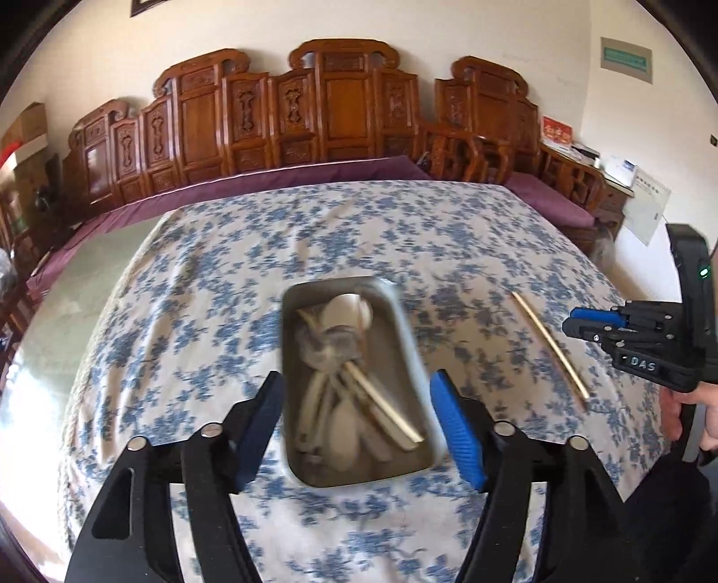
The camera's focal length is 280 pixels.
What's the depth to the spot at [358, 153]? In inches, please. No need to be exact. 46 in.
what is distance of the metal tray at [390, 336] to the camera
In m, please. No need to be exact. 0.31 m.
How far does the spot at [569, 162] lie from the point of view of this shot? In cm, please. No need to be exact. 99 cm.
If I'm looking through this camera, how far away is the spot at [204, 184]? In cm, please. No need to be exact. 102 cm.
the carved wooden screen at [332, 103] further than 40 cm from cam Yes.
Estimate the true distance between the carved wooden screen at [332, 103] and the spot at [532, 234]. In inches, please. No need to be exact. 41 in.
